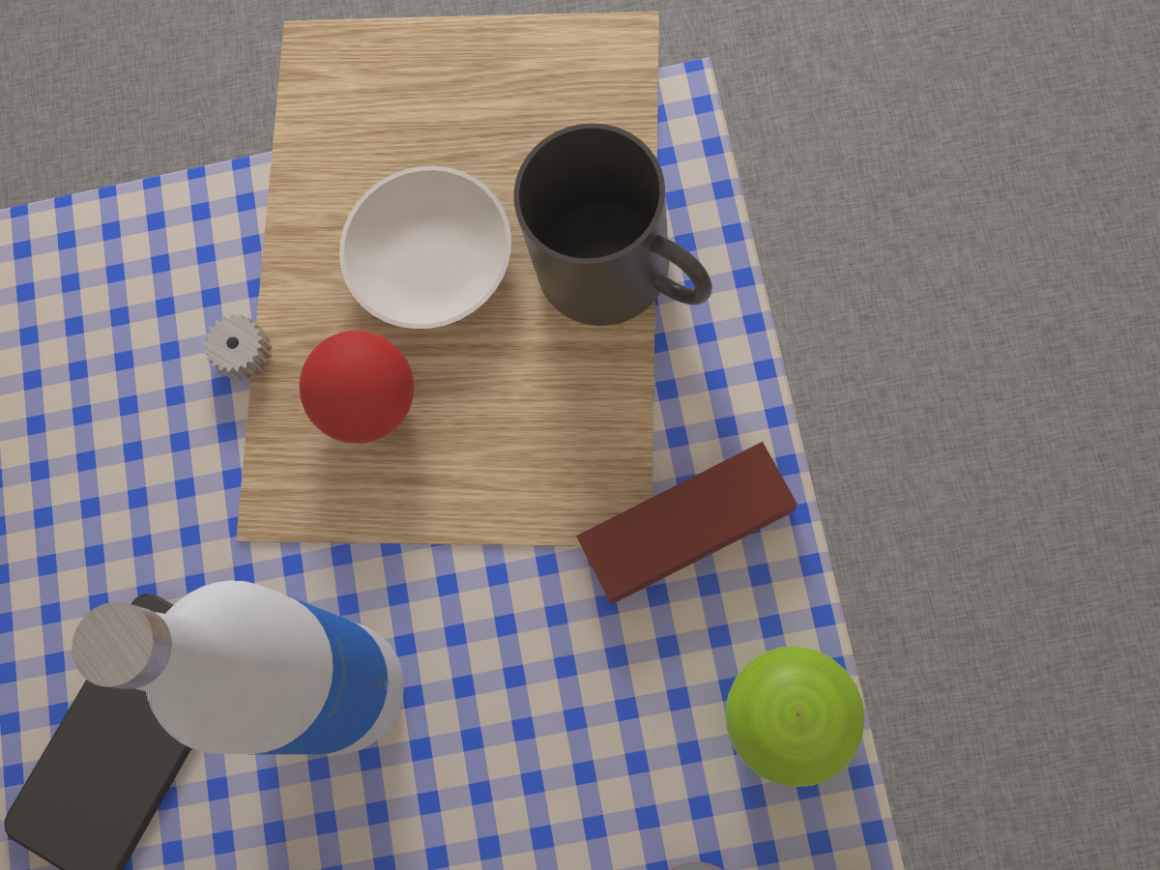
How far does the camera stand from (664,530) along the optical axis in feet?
2.386

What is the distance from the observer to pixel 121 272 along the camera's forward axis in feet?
2.708

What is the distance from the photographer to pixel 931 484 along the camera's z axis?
163.3 cm

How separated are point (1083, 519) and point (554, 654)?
3.539 ft

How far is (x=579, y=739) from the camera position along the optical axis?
28.69 inches

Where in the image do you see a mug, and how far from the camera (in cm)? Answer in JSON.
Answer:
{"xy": [597, 217], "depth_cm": 79.9}

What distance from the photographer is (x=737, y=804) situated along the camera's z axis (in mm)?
712

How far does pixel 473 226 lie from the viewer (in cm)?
80.3

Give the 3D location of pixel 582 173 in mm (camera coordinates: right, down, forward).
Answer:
(1, -155, 758)

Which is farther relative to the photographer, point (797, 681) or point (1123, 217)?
point (1123, 217)

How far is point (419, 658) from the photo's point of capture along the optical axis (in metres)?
0.748

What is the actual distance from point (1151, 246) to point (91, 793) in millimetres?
1472

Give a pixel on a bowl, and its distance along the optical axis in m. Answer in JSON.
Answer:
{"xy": [425, 246], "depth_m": 0.804}

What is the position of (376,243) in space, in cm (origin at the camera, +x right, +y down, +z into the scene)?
(-12.8, -12.1, 80.4)

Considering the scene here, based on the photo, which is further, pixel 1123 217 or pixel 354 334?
pixel 1123 217

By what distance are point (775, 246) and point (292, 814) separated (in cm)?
118.3

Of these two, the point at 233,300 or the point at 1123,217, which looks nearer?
the point at 233,300

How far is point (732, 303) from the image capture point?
0.784 metres

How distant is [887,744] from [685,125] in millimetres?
990
